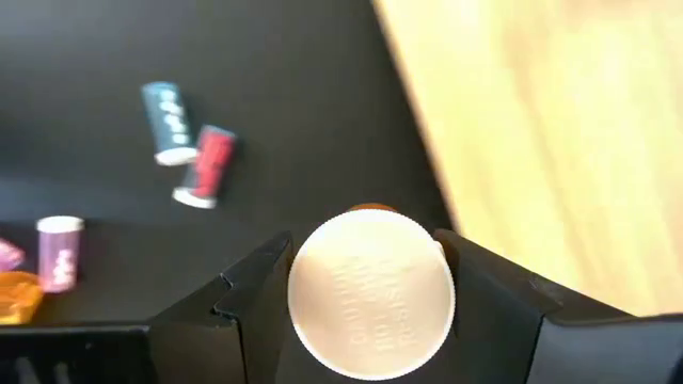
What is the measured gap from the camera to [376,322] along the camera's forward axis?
9.2 centimetres

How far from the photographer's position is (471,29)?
0.682ft

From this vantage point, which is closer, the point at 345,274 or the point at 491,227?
the point at 345,274

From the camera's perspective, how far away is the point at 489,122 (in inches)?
8.35

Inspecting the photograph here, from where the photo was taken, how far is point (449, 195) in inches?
8.69

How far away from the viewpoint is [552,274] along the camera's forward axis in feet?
0.705

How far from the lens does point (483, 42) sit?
20.7 cm

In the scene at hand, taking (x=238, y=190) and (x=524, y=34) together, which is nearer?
(x=524, y=34)

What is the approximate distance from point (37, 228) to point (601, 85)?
47.0 centimetres

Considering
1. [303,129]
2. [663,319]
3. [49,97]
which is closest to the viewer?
[663,319]

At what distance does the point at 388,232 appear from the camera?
91 mm

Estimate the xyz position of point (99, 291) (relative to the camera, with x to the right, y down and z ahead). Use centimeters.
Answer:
(-22.7, 9.4, 32.5)

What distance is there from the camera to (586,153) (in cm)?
20.4

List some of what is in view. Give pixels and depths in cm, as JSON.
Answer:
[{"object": "white-capped amber-orange pill bottle", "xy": [371, 293], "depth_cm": 9.2}]

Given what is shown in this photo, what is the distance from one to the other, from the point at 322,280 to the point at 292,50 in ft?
0.742

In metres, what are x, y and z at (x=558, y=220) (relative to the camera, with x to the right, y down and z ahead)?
(0.134, 0.017, 0.211)

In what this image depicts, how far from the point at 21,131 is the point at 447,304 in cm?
41.0

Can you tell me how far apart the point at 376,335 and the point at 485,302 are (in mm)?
31
